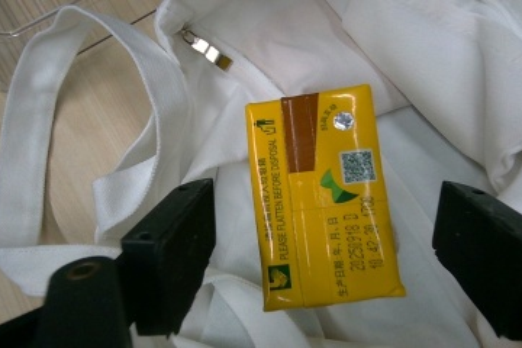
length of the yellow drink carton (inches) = 2.4
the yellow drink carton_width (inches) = 1.5
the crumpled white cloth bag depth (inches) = 7.0
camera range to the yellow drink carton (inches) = 3.6
